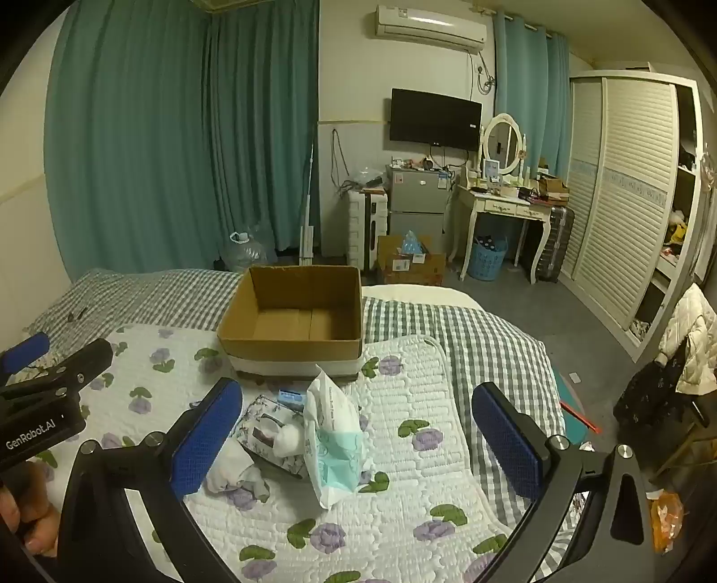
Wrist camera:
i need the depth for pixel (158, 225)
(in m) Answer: Its depth is about 1.29 m.
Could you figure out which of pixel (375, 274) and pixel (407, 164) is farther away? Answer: Pixel (375, 274) is the farther one.
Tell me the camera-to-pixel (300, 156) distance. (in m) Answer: Roughly 1.95 m from the viewpoint.
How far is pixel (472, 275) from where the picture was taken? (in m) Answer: Depth: 2.03 m.
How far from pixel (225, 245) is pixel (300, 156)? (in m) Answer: 0.99 m or so.
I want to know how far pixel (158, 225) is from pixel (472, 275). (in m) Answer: Estimated: 2.23 m.
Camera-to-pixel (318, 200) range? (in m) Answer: Close to 2.10 m.
